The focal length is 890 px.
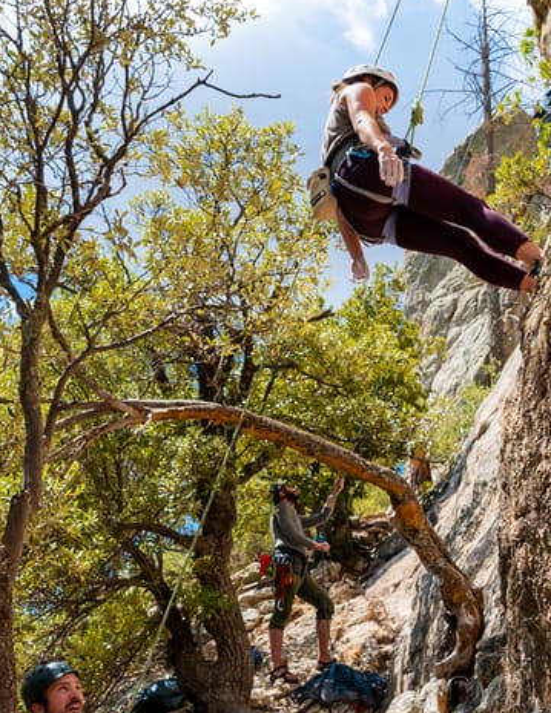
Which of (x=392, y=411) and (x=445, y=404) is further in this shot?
(x=445, y=404)

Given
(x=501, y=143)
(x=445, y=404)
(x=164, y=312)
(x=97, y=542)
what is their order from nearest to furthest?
(x=164, y=312)
(x=97, y=542)
(x=445, y=404)
(x=501, y=143)

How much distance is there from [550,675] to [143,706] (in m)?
7.77

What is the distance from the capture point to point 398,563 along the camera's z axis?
537 inches

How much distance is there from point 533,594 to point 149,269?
558 centimetres

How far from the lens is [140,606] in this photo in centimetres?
998

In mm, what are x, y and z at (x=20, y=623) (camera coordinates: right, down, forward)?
(-2543, 2686, 8923)

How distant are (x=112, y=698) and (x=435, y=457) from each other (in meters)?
6.47

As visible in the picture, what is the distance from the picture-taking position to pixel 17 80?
6.84 m

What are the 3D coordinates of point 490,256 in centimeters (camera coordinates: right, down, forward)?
(113, -52, 465)

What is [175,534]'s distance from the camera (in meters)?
10.0

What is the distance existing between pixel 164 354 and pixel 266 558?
114 inches

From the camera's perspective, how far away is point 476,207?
4.66m

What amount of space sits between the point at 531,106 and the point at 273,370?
4.48 meters

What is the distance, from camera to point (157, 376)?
1068 cm

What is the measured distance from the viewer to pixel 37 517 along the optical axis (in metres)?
8.25

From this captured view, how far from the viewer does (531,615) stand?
3630 mm

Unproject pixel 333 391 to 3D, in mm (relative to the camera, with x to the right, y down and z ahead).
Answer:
(755, 463, 11340)

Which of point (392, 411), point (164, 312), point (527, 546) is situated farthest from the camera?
point (392, 411)

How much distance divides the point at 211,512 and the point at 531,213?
258 inches

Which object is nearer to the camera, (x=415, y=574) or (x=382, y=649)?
(x=382, y=649)

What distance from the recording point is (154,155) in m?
7.04

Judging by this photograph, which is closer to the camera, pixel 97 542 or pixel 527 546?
pixel 527 546
